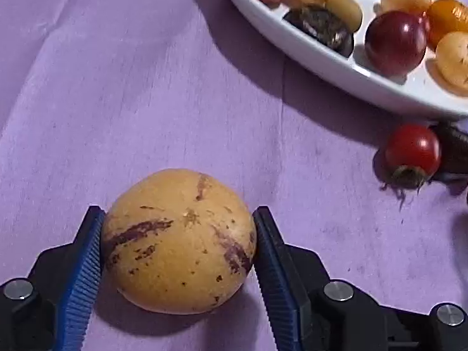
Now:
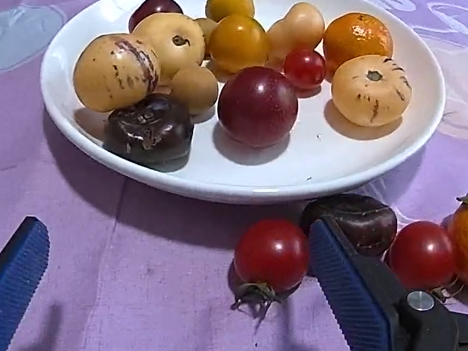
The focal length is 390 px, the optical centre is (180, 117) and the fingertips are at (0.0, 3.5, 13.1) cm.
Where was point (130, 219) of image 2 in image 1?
[294, 104]
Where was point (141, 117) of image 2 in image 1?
[317, 21]
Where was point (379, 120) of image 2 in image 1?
out of view
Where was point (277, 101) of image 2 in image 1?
[415, 42]
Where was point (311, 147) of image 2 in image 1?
[423, 87]
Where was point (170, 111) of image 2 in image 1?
[336, 23]
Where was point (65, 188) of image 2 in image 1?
[229, 67]
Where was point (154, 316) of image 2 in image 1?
[326, 188]
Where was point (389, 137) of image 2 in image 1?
out of view
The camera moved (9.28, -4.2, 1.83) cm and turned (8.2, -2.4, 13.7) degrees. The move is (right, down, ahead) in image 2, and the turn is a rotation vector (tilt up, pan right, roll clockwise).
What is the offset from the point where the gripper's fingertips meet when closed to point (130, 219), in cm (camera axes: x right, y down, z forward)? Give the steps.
Match in image 1: (294, 104)
Lens distortion: small
With the camera's turn undone = (294, 104) rotated by (-8.2, 2.4, -13.7) degrees = (312, 131)
Disparity in x = 312 − 130 = 182 px
Pixels from centre = 312 − 180 = 132 px
Depth = (focal length × move right − pixels from centre × move ahead) ÷ disparity = (390 × 9.28 − 132 × 1.83) ÷ 182 = (3619.2 − 241.56) ÷ 182 = 3377.64 ÷ 182 = 18.6 cm
Right of the camera ≈ -2.5 cm
Down from the camera ≈ 5.0 cm
From the fingertips = (right, down, depth) − fingertips = (-2.5, 5.0, 18.6) − (0.0, 3.5, 13.1) = (-2.5, 1.5, 5.5) cm
Would closing now pinch that exact spot? no
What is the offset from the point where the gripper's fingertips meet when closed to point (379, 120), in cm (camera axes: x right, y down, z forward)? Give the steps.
Match in image 1: out of view, so can't triangulate
Estimated depth ≈ 18.9 cm
Right of the camera ≈ 10.6 cm
Down from the camera ≈ 0.1 cm
From the fingertips = (right, down, depth) − fingertips = (10.6, 0.1, 18.9) − (0.0, 3.5, 13.1) = (10.6, -3.4, 5.8) cm
Would closing now pinch that exact spot? no
